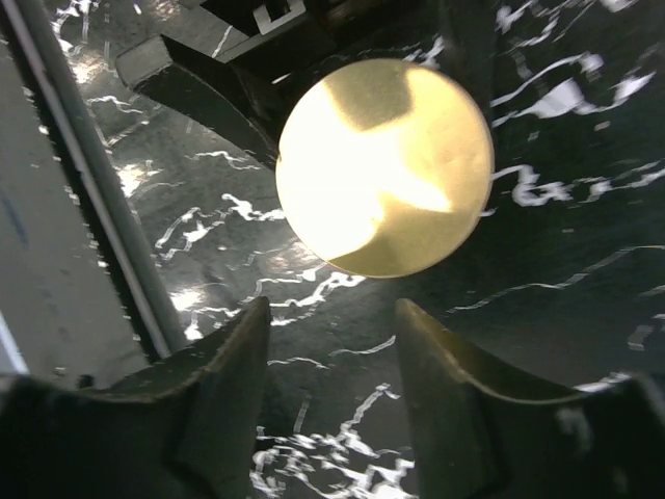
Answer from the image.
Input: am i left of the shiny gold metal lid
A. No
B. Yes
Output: B
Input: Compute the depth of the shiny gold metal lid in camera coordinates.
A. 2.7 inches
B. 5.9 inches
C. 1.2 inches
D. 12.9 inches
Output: B
